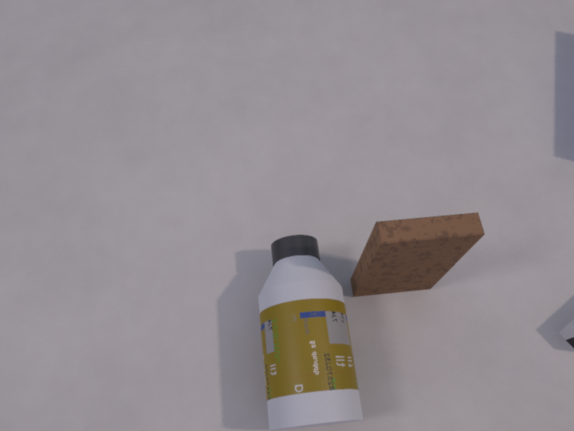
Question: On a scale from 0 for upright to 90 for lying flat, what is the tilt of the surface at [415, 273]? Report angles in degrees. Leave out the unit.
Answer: 0

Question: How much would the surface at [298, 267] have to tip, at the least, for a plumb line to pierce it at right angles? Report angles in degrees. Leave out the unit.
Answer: 31

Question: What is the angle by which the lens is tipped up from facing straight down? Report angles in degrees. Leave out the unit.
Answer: 25

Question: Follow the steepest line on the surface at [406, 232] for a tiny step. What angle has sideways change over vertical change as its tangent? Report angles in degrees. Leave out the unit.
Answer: 90

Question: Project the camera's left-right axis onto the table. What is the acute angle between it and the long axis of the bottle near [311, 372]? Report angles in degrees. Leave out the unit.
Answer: 84

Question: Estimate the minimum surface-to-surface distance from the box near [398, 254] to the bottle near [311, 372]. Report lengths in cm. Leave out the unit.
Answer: 1.1

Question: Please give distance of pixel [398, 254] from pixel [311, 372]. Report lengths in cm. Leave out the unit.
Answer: 7.6

